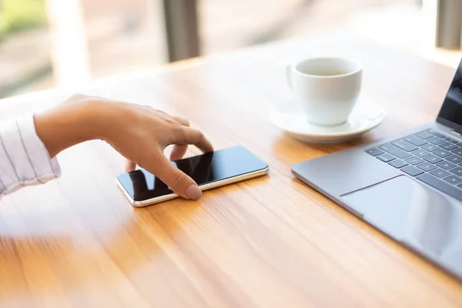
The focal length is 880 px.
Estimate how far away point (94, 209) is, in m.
0.892
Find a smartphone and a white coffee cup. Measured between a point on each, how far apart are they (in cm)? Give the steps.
Smartphone: at (197, 171), depth ≈ 93.5 cm
White coffee cup: at (326, 88), depth ≈ 97.8 cm
Offset in the image plane ≈ 16.9 cm
Depth offset = 97.8 − 93.5 = 4.3 cm
Total distance = √(offset in the image plane² + depth offset²) = √(16.9² + 4.3²) = 17.4 cm
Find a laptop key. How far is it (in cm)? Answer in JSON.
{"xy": [394, 151], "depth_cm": 95.1}
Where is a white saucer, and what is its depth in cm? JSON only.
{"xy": [326, 134], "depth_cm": 98.5}
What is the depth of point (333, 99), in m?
0.987
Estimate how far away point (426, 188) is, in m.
0.874
